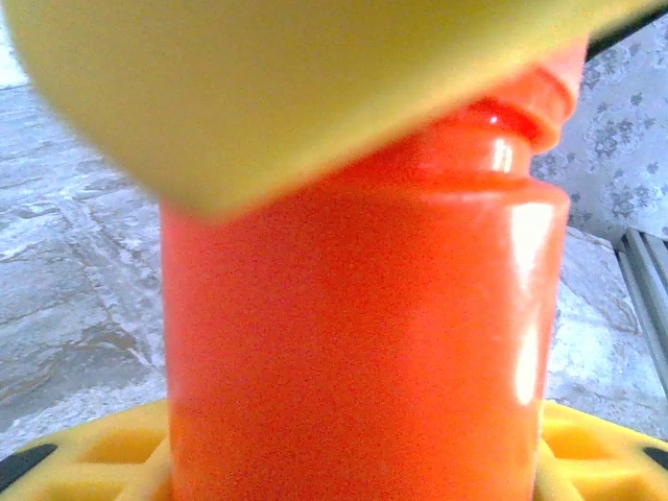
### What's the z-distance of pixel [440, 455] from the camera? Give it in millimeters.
49 mm

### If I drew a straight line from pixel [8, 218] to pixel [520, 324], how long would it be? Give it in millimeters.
365 mm

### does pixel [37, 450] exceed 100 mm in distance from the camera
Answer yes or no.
no

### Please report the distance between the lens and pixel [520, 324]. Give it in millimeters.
50 mm

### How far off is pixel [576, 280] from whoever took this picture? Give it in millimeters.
402 mm

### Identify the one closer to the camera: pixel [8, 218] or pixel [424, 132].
pixel [424, 132]

